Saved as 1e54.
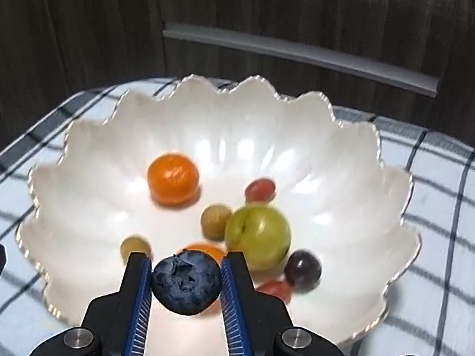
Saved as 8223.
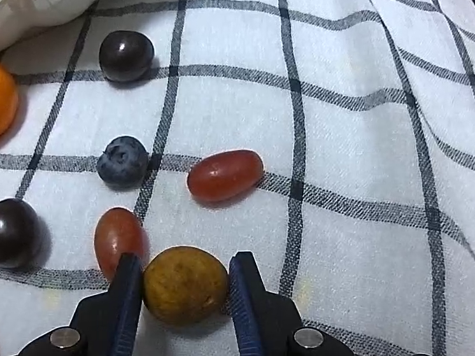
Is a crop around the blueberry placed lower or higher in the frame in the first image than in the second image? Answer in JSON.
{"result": "lower"}
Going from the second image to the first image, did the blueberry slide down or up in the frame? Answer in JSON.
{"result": "down"}
